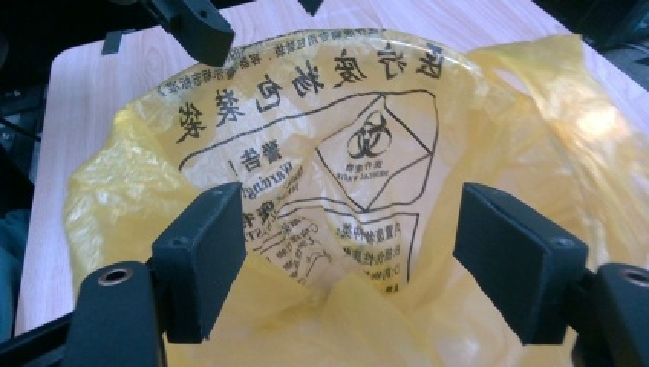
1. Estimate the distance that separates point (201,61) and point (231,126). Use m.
approximately 0.030 m
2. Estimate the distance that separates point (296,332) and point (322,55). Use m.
approximately 0.184 m
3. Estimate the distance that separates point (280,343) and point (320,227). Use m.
approximately 0.107 m
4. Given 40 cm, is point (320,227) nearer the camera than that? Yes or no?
yes
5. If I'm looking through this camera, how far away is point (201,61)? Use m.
approximately 0.131 m
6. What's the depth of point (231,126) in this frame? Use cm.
approximately 15.0 cm
